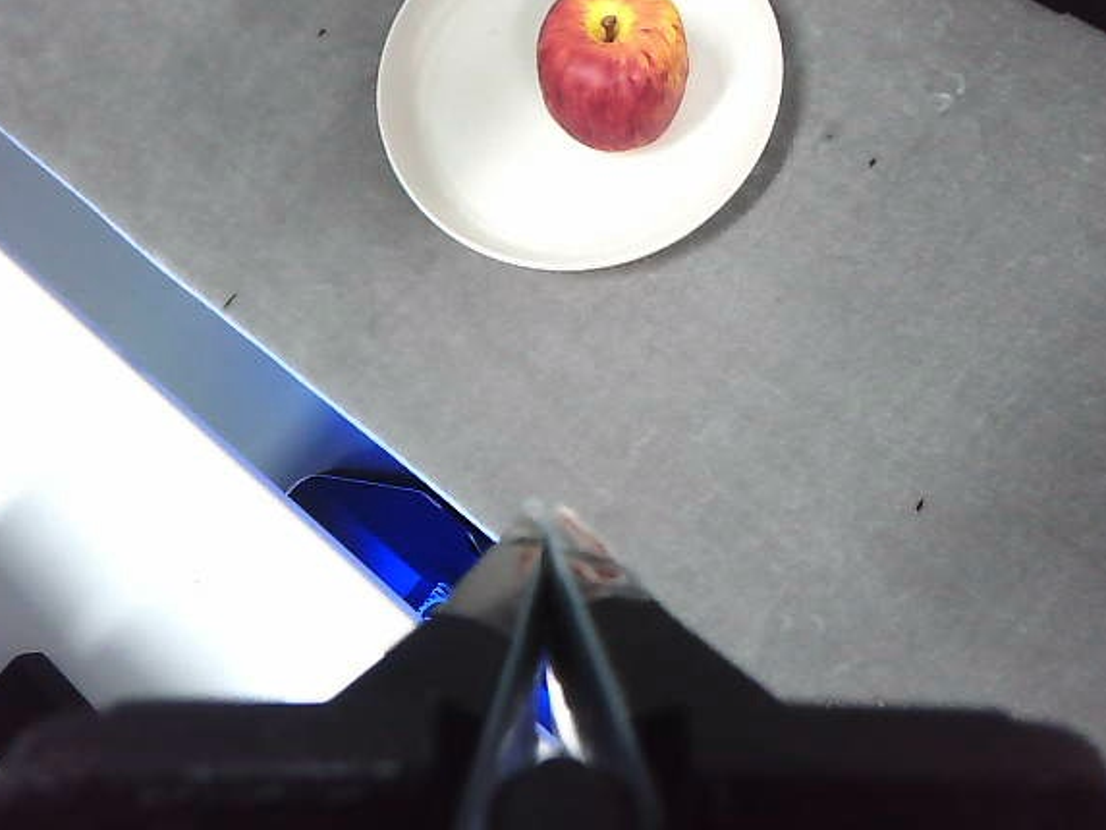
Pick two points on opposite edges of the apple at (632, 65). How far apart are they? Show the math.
Physical size ≈ 6.8 cm
Opposite edges: (537, 65), (688, 65)
Size in pixels = 688 − 537 = 151 px
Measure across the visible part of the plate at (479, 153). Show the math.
Physical size ≈ 20.5 cm
Opposite edges: (377, 86), (780, 86)
Size in pixels = 780 − 377 = 403 px
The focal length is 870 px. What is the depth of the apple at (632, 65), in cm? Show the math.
Depth = focal length × physical size / size in pixels = 870 × 6.8 / 151 = 39.2 cm
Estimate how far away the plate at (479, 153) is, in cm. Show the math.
Depth = focal length × physical size / size in pixels = 870 × 20.5 / 403 = 44.3 cm
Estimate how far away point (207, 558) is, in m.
0.415
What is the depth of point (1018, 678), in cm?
36.4
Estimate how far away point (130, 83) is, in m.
0.490
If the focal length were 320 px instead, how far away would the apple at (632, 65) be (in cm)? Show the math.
Depth = focal length × physical size / size in pixels = 320 × 6.8 / 151 = 14.4 cm
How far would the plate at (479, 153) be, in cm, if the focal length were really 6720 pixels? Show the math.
Depth = focal length × physical size / size in pixels = 6720 × 20.5 / 403 = 341.8 cm
